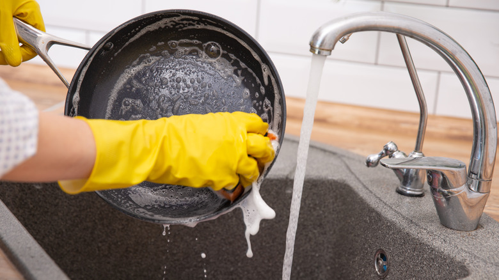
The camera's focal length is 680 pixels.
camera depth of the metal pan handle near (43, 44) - 85.0 centimetres.
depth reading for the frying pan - 84.4 centimetres.
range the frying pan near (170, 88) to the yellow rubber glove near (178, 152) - 16.4 centimetres.
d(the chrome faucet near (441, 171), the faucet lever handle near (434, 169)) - 0.8 centimetres.
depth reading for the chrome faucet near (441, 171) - 79.5 centimetres.
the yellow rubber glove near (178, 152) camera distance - 70.1 centimetres.
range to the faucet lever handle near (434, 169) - 79.5 centimetres.
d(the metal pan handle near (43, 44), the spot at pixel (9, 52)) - 4.8 centimetres.
